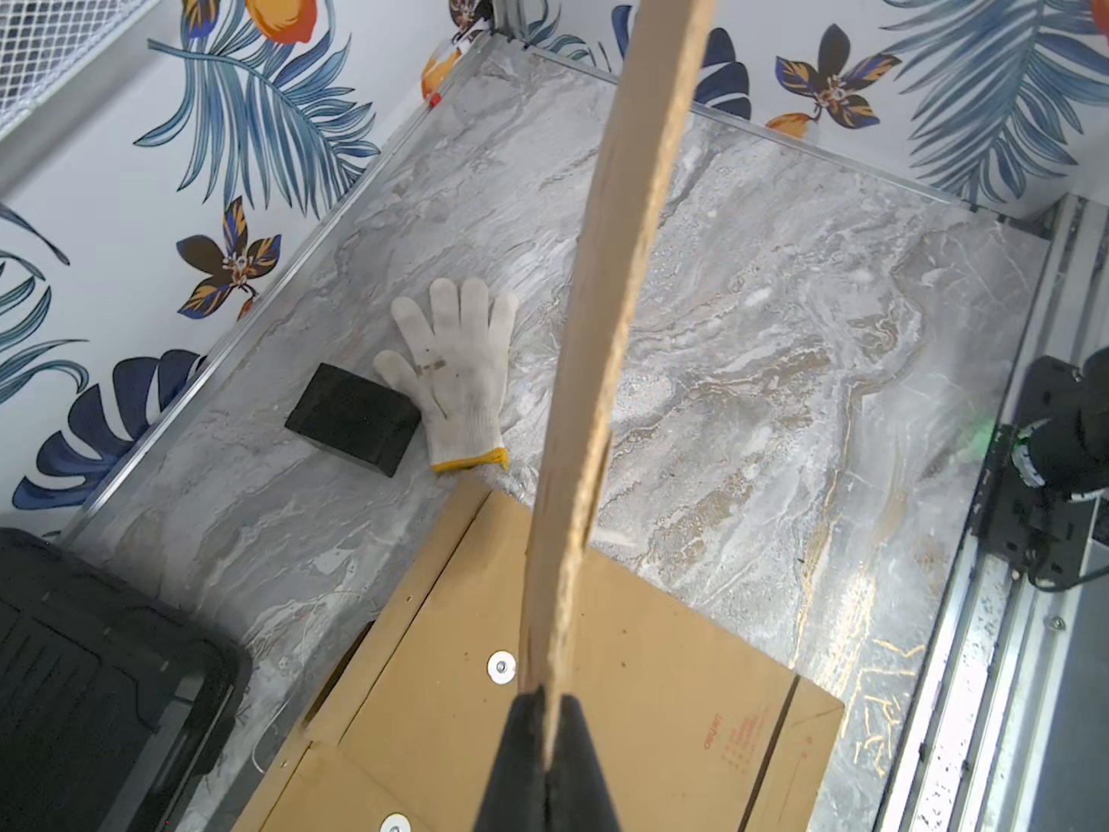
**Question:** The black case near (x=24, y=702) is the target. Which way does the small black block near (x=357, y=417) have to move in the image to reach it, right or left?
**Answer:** left

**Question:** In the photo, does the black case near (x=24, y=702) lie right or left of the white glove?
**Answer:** left

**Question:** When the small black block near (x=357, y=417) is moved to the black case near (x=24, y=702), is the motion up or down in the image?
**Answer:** down

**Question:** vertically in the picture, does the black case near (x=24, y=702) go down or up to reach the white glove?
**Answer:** up

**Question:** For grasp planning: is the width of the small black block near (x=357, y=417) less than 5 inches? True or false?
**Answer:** true

